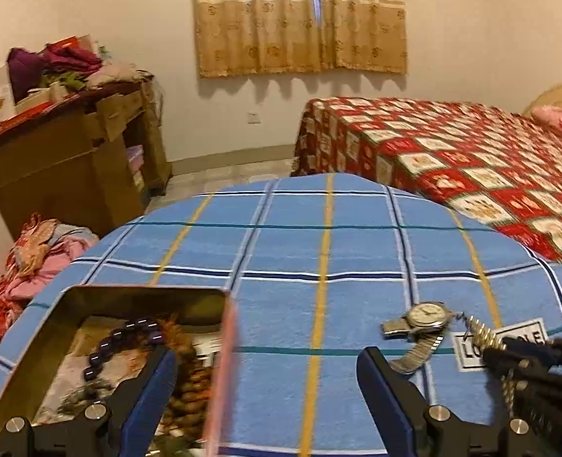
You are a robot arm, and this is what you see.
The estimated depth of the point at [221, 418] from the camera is 12.6 centimeters.
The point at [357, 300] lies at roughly 24.0 centimeters from the camera.
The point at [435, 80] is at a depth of 205.8 centimeters.
